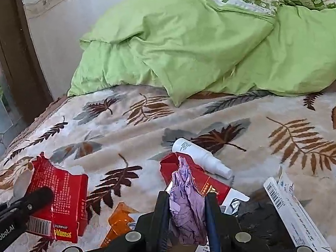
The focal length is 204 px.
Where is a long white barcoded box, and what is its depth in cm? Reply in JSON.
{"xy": [298, 213], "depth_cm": 17.2}
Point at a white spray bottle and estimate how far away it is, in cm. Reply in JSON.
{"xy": [201, 157], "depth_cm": 28.6}
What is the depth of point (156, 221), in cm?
9.2
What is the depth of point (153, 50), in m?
0.476
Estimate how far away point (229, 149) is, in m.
0.326
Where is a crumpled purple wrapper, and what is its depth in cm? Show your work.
Position in the image: (186, 213)
Opposite edges: (169, 201), (204, 199)
Apparent size = √((204 - 169)² + (201 - 199)²) = 35 px
Real size ≈ 1.9 cm
Distance from the camera = focal length × real size / apparent size = 204 × 1.9 / 35 = 11.1 cm
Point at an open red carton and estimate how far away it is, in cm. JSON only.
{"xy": [215, 185], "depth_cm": 21.9}
